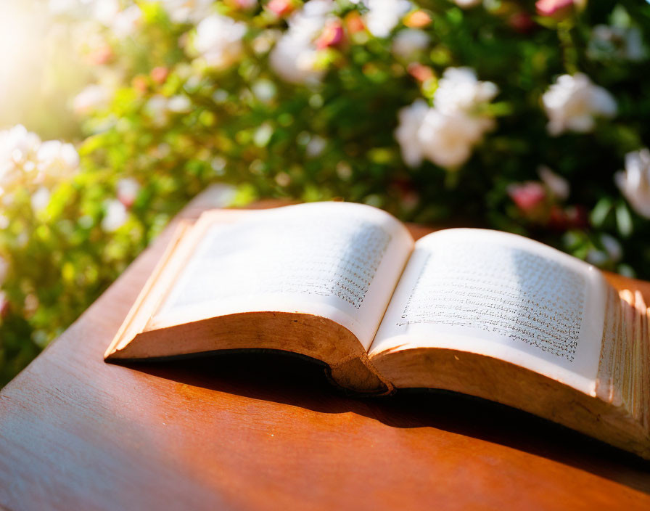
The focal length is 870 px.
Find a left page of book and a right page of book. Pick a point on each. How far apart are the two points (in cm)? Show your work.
Left page of book: pixel (291, 266), depth: about 49.2 cm
Right page of book: pixel (500, 305), depth: about 46.7 cm
Difference in the image plane: about 11.4 cm
Depth difference = 49.2 - 46.7 = 2.5 cm
Total distance = sqrt(difference in the image plane^2 + depth difference^2) = sqrt(11.4^2 + 2.5^2) = 11.7 cm
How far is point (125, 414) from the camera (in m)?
0.475
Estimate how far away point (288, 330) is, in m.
0.472
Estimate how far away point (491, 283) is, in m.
0.479
